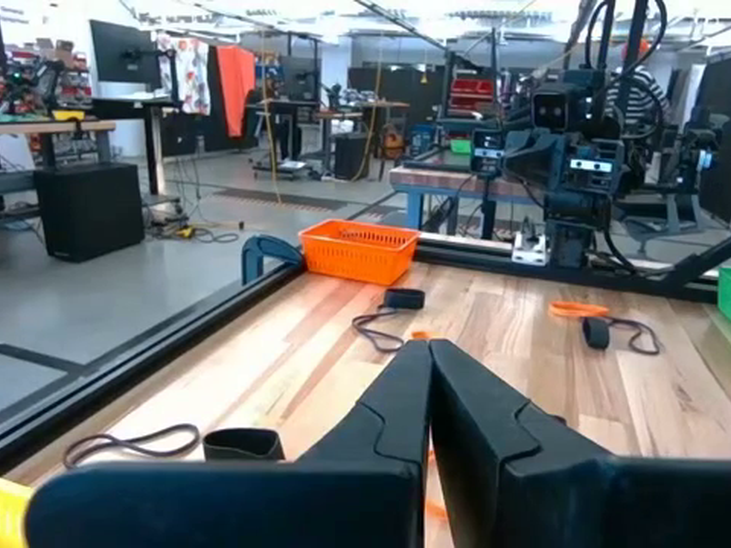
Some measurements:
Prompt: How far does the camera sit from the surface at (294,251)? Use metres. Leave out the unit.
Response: 0.701

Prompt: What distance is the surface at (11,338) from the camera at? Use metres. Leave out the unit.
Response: 2.318

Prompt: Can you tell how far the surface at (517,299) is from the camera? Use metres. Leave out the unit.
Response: 0.652

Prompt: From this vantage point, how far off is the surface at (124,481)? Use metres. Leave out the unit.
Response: 0.035

